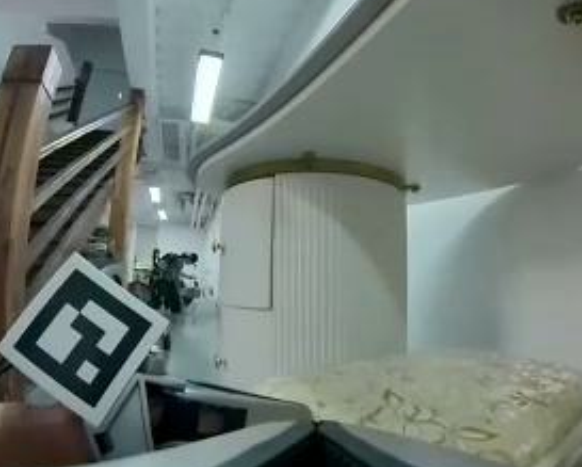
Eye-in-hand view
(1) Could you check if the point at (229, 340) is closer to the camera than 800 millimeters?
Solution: Yep
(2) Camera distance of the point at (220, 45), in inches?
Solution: 106.6 inches
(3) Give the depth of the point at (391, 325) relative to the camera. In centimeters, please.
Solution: 52.8 centimeters
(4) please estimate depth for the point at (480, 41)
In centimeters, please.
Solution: 23.8 centimeters
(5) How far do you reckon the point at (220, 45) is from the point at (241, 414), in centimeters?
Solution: 316.0 centimeters
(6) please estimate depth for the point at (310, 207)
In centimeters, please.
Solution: 52.3 centimeters
